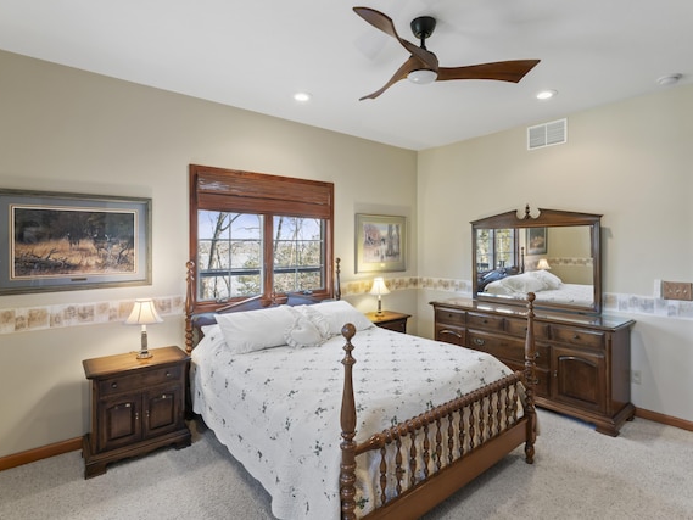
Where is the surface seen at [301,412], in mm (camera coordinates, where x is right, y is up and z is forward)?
(-238, -814, 2097)

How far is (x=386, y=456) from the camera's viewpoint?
1.98 m

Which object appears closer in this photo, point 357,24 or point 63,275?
point 357,24

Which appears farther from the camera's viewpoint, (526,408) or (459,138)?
(459,138)

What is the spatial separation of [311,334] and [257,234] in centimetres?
135

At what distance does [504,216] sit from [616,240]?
1140 mm

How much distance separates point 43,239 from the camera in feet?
9.73

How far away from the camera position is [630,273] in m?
3.52

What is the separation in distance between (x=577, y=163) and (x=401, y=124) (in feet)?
6.13

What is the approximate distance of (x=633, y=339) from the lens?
3486 millimetres

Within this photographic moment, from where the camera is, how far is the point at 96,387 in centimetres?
275

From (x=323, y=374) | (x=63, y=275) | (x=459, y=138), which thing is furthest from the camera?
(x=459, y=138)

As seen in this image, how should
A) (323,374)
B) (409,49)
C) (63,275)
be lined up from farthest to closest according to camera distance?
(63,275)
(323,374)
(409,49)

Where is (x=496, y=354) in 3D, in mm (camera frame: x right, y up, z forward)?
(1560, -986, 3991)

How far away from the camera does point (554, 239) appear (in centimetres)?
398

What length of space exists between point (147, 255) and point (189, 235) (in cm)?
39

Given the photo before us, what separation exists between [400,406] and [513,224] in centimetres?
295

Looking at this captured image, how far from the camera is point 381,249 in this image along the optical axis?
5060 mm

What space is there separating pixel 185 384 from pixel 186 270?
1.00m

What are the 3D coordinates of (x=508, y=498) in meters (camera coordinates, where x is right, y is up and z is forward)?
(1.01, -1.48, 2.39)

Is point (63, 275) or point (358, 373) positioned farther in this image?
point (63, 275)

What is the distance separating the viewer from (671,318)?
3281mm

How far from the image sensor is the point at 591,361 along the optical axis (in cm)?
328
